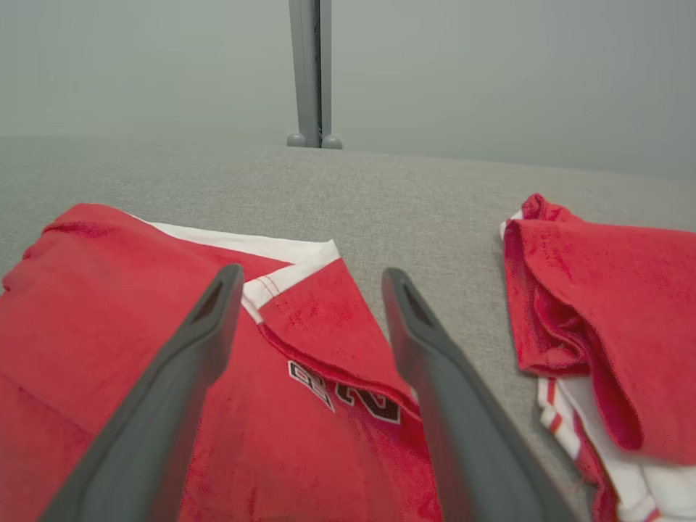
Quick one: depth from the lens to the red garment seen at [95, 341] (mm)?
128 mm
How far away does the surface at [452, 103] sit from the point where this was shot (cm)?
59.5 cm
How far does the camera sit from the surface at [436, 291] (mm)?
221 mm
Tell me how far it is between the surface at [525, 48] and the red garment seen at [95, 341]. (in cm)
63.0 cm
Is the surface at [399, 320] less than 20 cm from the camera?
yes
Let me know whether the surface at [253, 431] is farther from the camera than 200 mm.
no
